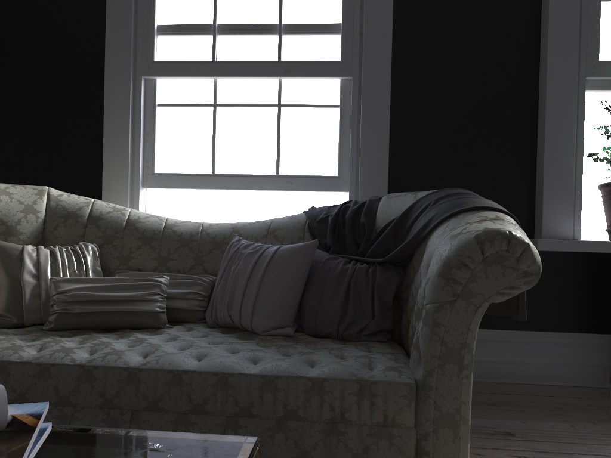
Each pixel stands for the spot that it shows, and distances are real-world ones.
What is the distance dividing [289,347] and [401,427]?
1.80ft

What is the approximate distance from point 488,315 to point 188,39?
8.62ft

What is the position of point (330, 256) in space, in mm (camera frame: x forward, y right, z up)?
(2504, 117, -81)

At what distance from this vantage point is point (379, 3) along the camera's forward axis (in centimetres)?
328

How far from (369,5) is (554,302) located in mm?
2188

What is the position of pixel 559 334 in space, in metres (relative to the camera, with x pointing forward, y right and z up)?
(3.33, 1.60, -0.60)

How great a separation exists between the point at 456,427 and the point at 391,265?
804mm

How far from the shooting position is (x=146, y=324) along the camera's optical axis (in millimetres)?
2401

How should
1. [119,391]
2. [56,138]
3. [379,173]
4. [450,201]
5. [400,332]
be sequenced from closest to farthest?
1. [119,391]
2. [450,201]
3. [400,332]
4. [379,173]
5. [56,138]

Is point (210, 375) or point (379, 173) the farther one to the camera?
point (379, 173)

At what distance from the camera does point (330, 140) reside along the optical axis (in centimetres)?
342

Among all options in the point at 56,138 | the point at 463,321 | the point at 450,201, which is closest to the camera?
the point at 463,321

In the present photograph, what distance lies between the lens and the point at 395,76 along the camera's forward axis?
3408 millimetres

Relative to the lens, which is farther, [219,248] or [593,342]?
[593,342]

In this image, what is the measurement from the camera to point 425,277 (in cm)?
204

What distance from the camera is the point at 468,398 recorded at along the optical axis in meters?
1.75

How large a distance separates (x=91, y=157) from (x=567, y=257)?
318cm

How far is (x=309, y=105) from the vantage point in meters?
3.42

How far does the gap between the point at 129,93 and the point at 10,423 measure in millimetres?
3046

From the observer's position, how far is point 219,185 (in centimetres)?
346

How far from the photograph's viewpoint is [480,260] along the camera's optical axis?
1.73m

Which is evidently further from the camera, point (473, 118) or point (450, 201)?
point (473, 118)

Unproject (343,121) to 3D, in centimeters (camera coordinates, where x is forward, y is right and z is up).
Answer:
(338, 24, 75)
